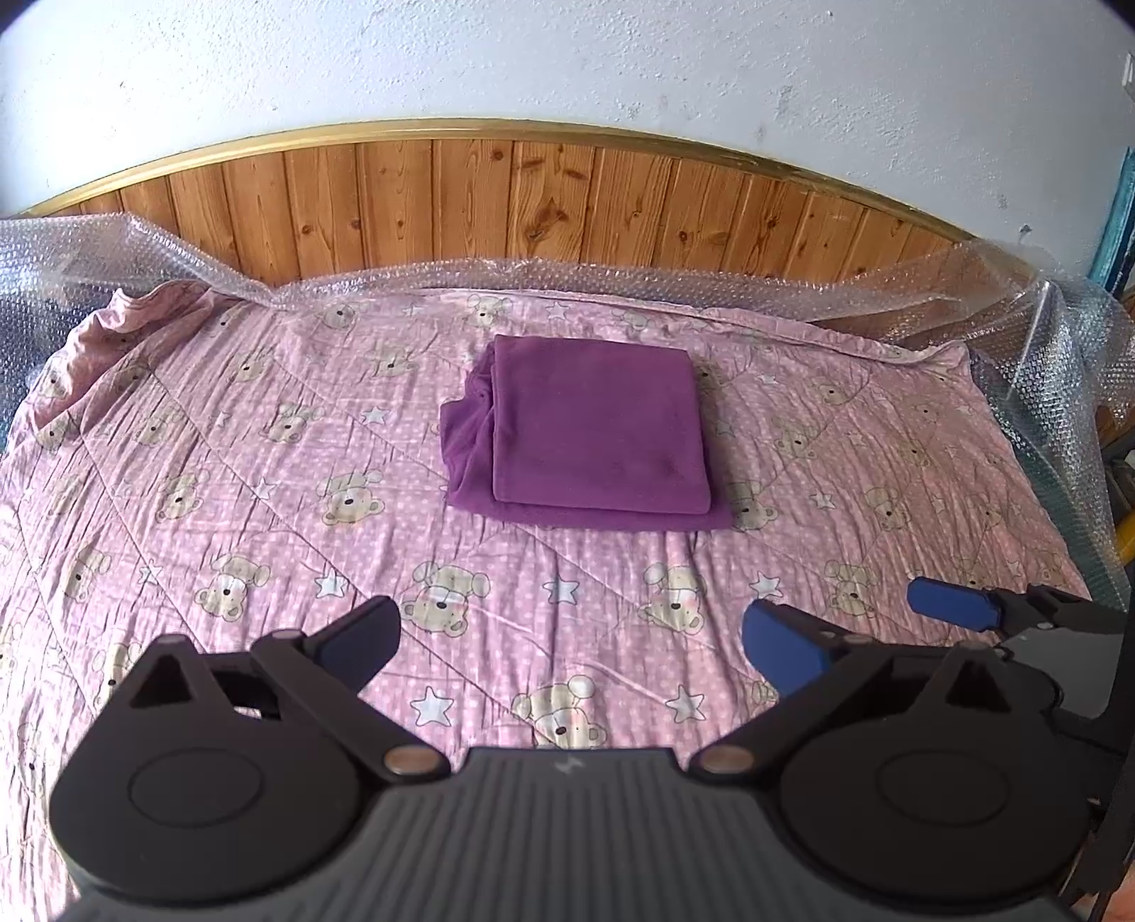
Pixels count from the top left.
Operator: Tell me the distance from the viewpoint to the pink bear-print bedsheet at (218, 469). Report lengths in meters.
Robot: 0.425 m.
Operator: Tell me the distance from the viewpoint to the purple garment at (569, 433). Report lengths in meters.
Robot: 0.436 m.
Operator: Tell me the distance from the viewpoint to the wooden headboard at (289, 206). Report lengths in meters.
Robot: 0.515 m.
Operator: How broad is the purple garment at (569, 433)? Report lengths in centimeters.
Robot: 23.0 cm.
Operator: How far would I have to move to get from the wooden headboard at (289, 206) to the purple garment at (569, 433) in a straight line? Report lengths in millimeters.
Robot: 459 mm.
